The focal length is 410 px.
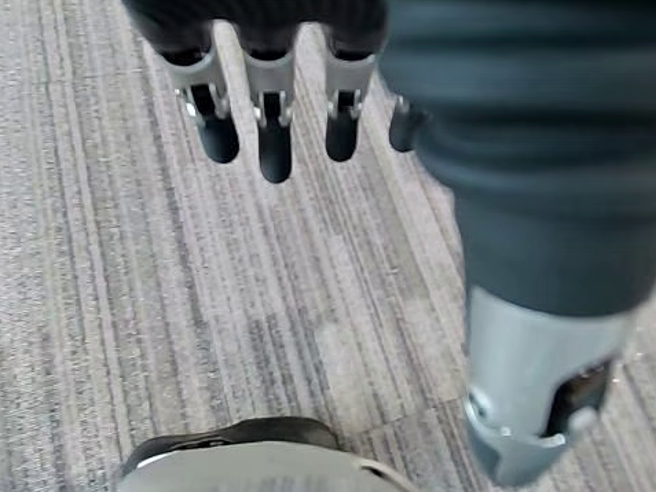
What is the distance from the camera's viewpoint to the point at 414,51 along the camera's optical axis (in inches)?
1.97

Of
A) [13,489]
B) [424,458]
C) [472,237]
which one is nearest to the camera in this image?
[472,237]

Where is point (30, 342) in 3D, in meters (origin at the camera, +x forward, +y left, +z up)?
(0.355, 0.259, -0.084)

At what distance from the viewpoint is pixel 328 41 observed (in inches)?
4.59

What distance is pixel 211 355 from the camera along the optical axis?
1.260 feet

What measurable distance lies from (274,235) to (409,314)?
0.163 m

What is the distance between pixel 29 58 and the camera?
43.7cm

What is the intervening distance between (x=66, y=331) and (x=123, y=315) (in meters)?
0.048

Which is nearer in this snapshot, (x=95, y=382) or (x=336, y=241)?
(x=95, y=382)

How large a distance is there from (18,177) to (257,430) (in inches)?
13.09

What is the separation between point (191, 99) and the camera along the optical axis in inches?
5.25

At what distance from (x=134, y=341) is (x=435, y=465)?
302mm

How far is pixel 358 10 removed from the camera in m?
0.068

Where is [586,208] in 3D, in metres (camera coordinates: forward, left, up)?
(0.049, -0.029, 0.004)

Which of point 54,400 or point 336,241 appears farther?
point 336,241

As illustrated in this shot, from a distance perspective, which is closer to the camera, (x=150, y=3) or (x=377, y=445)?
(x=150, y=3)

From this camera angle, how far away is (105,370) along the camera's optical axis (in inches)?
14.21

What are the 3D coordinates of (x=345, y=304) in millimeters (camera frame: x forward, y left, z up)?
(428, -19, -59)

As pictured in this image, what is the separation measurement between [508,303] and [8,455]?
42.2 centimetres

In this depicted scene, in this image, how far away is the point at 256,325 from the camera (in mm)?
402

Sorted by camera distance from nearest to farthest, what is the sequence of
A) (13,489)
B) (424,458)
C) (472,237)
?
(472,237) → (13,489) → (424,458)

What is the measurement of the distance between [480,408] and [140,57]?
51.8 cm

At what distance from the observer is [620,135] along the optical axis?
4.6 cm
